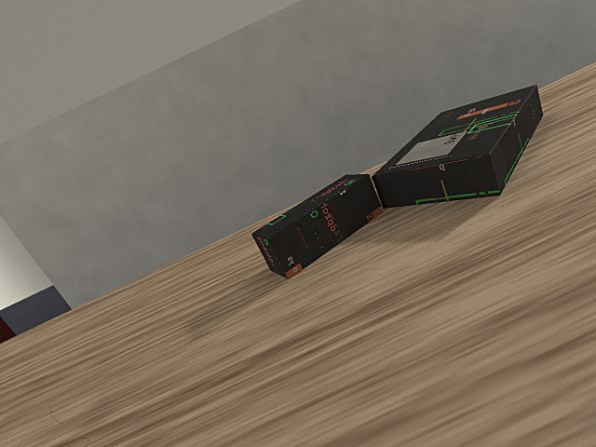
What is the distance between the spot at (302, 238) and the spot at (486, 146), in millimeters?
149
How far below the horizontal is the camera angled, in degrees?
18
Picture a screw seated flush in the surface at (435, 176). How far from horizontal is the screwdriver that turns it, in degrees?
0
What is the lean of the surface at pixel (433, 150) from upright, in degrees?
90
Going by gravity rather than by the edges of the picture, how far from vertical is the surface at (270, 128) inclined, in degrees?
0
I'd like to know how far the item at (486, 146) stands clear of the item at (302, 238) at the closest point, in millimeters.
5
